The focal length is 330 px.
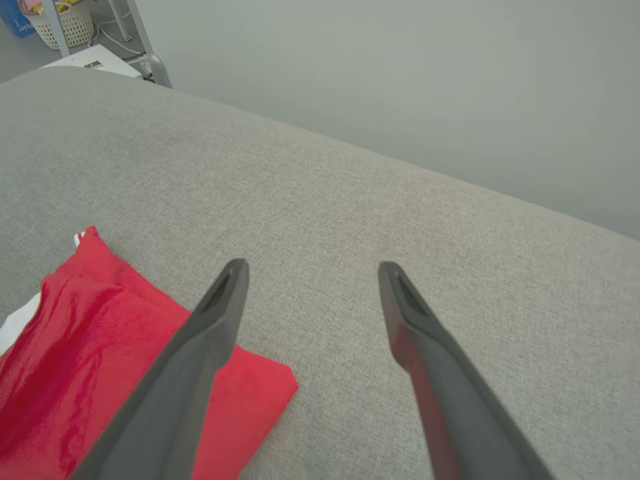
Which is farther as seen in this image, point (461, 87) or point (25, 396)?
point (461, 87)

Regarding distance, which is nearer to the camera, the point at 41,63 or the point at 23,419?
the point at 23,419

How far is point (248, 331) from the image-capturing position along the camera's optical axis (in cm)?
26.4

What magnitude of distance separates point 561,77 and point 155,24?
0.754 meters

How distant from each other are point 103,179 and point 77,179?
1.22 inches

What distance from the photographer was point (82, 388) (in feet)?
0.692

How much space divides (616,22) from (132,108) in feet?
1.915

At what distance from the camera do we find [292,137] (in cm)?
42.0

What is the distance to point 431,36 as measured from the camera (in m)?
0.444

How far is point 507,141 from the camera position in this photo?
0.502 meters

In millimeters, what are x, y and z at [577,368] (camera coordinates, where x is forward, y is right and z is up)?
(267, 205, -103)

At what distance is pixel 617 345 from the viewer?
0.927 feet

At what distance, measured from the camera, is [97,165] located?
36.0cm

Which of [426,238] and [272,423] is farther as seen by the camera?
[426,238]

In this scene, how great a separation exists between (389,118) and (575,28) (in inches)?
10.37

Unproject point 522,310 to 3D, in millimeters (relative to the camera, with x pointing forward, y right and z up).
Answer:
(294, 176, -61)

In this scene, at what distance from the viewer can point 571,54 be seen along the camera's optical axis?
388 millimetres
